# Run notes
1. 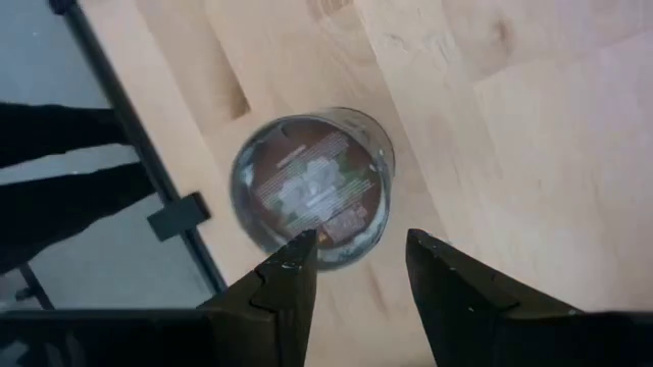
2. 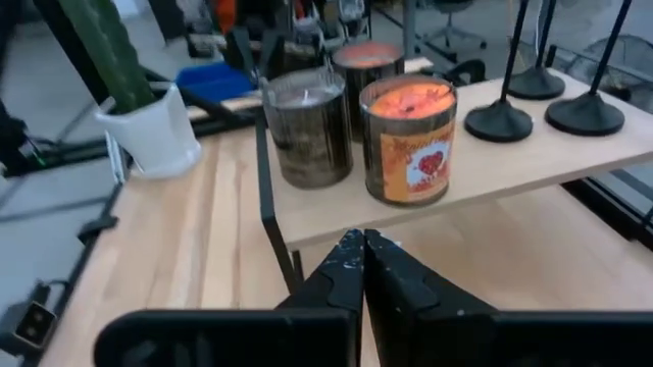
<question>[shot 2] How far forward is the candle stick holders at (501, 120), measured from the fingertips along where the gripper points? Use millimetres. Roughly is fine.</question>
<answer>249 mm from the fingertips.</answer>
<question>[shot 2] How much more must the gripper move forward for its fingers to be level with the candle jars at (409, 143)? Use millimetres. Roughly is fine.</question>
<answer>Something like 147 mm.</answer>
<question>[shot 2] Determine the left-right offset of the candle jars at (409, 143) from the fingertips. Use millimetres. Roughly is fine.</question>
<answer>About 50 mm right.</answer>
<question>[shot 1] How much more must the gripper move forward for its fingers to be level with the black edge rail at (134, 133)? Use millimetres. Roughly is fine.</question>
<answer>Roughly 185 mm ahead of the tips.</answer>
